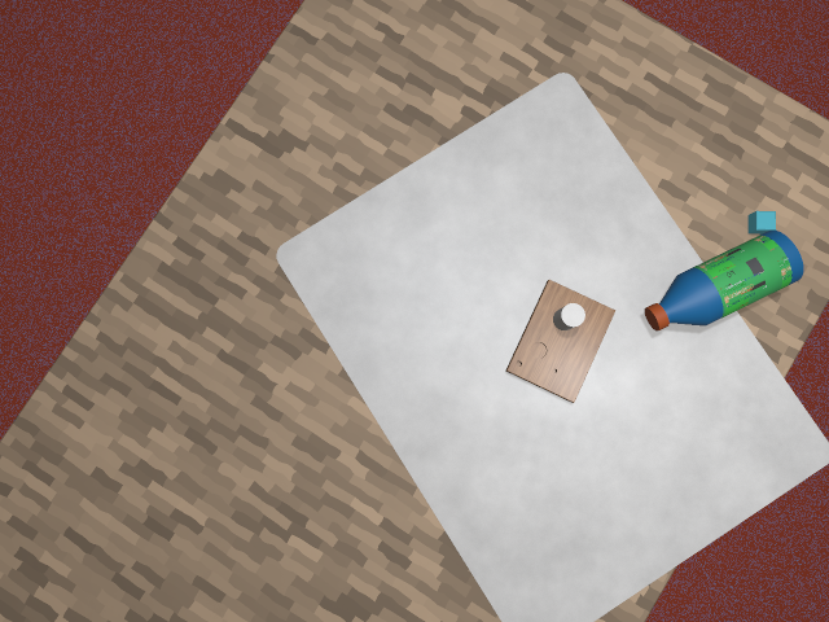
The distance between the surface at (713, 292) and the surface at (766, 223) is 13 cm.
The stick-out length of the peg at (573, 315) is 5 cm.
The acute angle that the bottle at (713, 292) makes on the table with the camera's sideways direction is 26°.
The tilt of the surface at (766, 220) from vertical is 90°.
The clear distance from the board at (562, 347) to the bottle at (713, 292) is 3 cm.
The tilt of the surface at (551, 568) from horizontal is 0°.
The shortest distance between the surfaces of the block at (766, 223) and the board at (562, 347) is 19 cm.
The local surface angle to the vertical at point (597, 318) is 90°.
